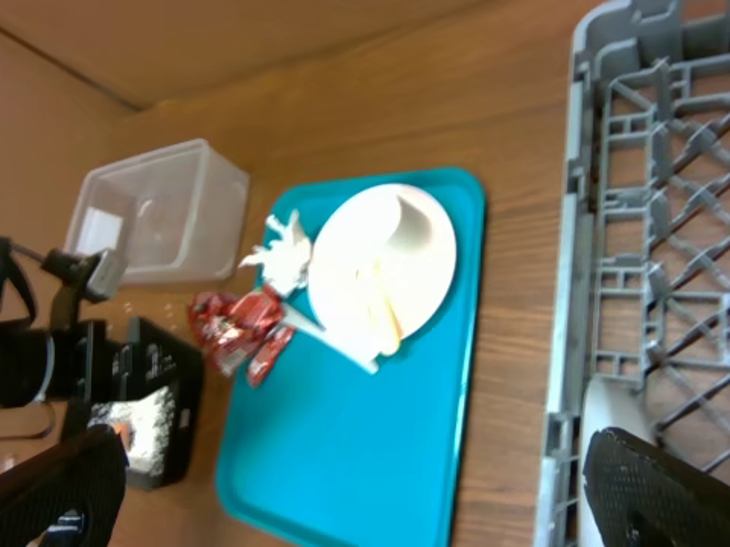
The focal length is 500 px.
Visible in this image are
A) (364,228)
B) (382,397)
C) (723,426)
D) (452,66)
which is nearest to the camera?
(723,426)

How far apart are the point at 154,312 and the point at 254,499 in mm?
356

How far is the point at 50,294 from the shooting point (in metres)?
0.963

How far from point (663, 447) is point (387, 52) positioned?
0.549 m

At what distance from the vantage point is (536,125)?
0.511 m

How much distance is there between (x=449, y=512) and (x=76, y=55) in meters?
0.963

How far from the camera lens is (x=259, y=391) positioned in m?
0.611

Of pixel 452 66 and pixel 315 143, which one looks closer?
pixel 452 66

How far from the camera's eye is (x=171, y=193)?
84.6cm

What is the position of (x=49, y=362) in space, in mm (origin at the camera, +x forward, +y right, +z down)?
(377, -246, 69)

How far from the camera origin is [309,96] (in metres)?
0.719

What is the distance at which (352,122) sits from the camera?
65.7 cm

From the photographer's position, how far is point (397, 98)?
0.625m

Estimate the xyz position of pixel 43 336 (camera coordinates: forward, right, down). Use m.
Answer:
(0.377, -0.251, 0.049)

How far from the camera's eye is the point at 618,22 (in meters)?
0.401

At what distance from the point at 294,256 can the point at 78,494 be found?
0.524 meters

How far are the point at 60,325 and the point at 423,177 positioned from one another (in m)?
0.385

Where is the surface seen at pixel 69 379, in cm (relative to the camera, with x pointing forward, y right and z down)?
(39.0, -23.8, 8.5)

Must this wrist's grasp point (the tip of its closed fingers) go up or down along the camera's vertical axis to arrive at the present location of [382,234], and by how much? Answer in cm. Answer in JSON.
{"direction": "up", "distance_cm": 7.1}

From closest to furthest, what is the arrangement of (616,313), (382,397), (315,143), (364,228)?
(616,313) → (364,228) → (382,397) → (315,143)

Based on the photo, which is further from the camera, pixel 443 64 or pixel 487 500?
pixel 443 64

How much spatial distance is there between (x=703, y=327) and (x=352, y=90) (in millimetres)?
499

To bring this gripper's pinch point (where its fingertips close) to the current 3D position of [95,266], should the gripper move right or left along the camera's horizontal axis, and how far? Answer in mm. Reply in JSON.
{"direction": "left", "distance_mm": 231}

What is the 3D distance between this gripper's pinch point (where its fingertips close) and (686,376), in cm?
38.1

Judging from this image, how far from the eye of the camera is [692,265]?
38.9cm

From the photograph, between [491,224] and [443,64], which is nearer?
[491,224]

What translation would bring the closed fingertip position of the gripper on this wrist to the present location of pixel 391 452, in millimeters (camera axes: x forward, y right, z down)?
(399, 29, 144)
